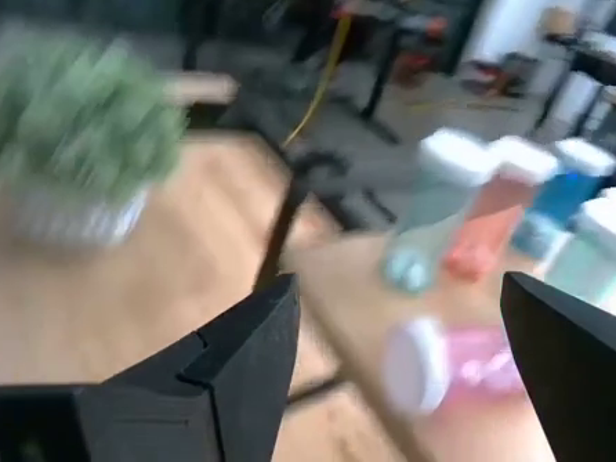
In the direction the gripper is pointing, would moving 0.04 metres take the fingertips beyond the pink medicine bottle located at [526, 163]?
No
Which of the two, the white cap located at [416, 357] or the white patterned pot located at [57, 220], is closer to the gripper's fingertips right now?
The white cap
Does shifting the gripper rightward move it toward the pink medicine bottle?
Yes
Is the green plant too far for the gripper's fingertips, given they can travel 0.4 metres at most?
No
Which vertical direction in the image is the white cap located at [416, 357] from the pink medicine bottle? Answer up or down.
Down
